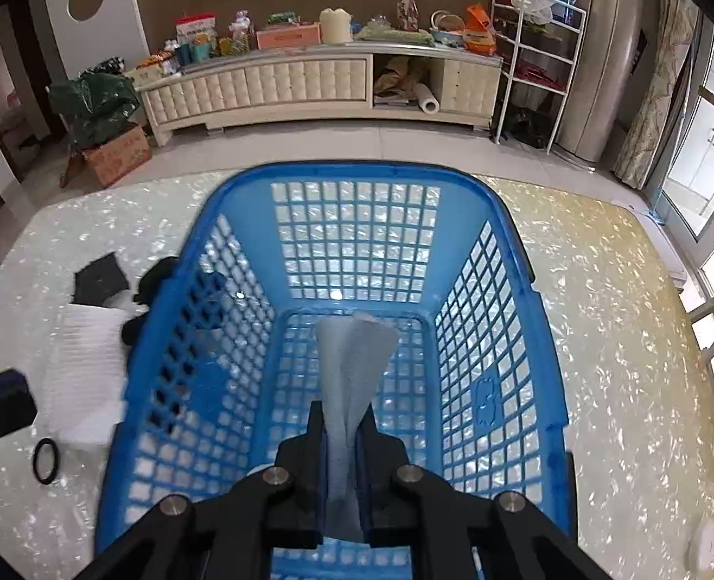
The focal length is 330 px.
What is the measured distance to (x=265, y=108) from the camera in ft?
4.370

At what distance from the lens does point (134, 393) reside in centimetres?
10.9

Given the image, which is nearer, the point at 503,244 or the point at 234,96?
the point at 503,244

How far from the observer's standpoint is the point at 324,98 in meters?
1.322

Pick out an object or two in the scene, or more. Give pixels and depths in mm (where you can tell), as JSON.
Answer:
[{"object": "white cloth", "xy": [82, 378], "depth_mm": 196}, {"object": "grey-blue cloth", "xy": [354, 368], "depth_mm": 99}, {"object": "black ring", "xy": [47, 461]}, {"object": "blue plastic basket", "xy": [500, 259], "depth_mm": 170}]

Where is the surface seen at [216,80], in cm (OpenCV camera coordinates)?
(-61.2, -97.2, 119.3)

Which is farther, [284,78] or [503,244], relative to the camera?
[284,78]

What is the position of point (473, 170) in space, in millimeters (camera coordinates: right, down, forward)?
(462, -478, 1202)

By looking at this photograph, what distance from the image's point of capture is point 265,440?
0.212 metres

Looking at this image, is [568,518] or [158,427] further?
[158,427]

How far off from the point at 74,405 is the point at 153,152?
5.505 feet

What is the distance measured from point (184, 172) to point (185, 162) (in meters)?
0.095

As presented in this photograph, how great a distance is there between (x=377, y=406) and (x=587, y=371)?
7.89 inches

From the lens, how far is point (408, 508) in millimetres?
66

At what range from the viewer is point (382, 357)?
0.335 feet

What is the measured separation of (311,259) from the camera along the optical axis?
252 mm

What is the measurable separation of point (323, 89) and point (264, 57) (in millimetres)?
304

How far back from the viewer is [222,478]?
0.536 feet
